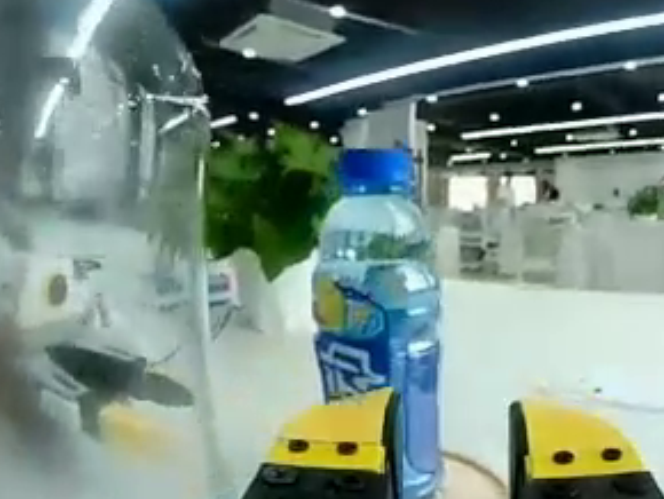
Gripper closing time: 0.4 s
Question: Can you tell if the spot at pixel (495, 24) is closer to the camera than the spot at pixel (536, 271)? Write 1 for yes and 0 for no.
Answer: 0

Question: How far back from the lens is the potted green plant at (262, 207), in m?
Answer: 0.67 meters

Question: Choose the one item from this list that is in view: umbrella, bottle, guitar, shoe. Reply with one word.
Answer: Bottle

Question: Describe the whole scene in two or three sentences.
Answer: A bottle with a blue cap stands on a white surface, with yellow and black gripper fingers reaching in from the bottom of the view. A large, blurry transparent object fills the left side. Behind them are green leaves and a spacious indoor area with a dark ceiling and bright strip lights.

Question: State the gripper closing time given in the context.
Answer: 0.4 seconds

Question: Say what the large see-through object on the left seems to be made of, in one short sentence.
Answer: It seems to be made of clear plastic.

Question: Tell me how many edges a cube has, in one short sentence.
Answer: A cube has twelve edges.

